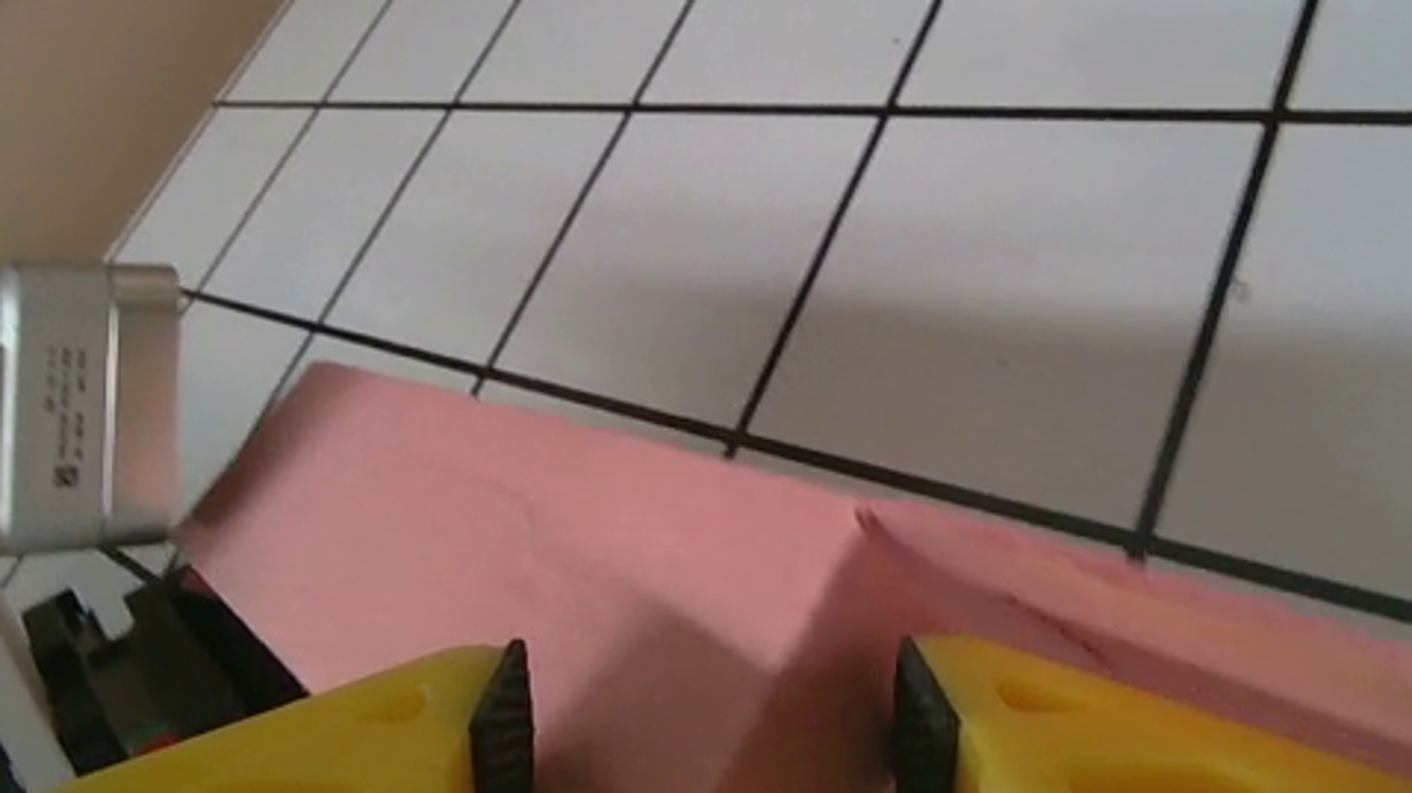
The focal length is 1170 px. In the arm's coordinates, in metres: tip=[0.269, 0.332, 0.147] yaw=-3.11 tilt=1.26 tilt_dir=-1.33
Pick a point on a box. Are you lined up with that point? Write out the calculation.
Box: at (879, 546)
Where the gripper would land if lowered vertically: (711, 704)
Gap right in the picture ≈ 0.016 m
Gap up in the picture ≈ 0.008 m
Picture right, in the arm's axes = (cos(yaw), sin(yaw)) = (cos(-3.11), sin(-3.11)) = (-1.000, -0.032)
Picture up, in the arm's axes = (-sin(yaw), cos(yaw)) = (0.032, -1.000)
Move = gap right × picture right + gap up × picture up = 0.016 × (-1.000, -0.032) + 0.008 × (0.032, -1.000) = (-0.016, -0.009) m
New position = tip + move = (0.269, 0.332) + (-0.016, -0.009) = (0.253, 0.323) m
Length of the move = √((-0.016)² + (-0.009)²) = 0.018 m
Lined up (within 0.02 m)? 0.018 < 0.02, so yes
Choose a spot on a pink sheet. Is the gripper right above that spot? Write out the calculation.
Pink sheet: at (629, 558)
Where the gripper would land if lowered vertically: (711, 704)
Gap right in the picture ≈ -0.009 m
Gap up in the picture ≈ 0.015 m
Picture right, in the arm's axes = (cos(yaw), sin(yaw)) = (cos(-3.11), sin(-3.11)) = (-1.000, -0.032)
Picture up, in the arm's axes = (-sin(yaw), cos(yaw)) = (0.032, -1.000)
Move = gap right × picture right + gap up × picture up = -0.009 × (-1.000, -0.032) + 0.015 × (0.032, -1.000) = (0.009, -0.015) m
New position = tip + move = (0.269, 0.332) + (0.009, -0.015) = (0.278, 0.317) m
Length of the move = √(0.009² + (-0.015)²) = 0.017 m
Lined up (within 0.02 m)? 0.017 < 0.02, so yes
